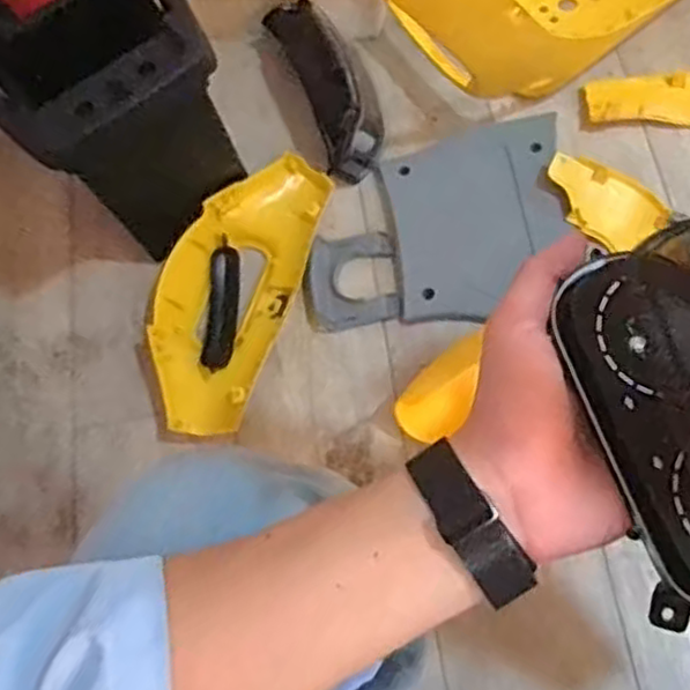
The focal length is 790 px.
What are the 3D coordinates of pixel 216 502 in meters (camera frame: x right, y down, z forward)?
(-0.060, 0.077, 0.399)

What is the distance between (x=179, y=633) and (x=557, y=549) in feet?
0.482

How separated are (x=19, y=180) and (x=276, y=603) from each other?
3.273 ft

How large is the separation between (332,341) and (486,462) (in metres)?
0.694

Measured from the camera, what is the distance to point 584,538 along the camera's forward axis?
30.0 centimetres

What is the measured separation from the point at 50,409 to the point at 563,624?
0.663 meters

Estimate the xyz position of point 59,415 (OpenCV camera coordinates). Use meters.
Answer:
(-0.344, 0.086, 1.022)

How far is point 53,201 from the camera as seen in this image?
113.3 cm

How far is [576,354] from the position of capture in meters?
0.320

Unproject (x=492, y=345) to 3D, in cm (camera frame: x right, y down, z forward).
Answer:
(6.3, 0.0, 32.0)

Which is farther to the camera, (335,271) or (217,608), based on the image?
(335,271)

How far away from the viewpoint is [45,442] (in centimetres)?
101.0

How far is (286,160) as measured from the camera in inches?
40.52

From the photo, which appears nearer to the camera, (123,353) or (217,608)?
(217,608)

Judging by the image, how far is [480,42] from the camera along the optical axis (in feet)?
2.711

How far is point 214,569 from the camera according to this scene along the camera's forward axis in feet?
1.067

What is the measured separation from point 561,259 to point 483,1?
0.531 m

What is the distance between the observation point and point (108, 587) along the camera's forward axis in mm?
326

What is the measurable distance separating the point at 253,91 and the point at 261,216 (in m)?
0.268

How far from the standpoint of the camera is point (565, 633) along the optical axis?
0.832 metres
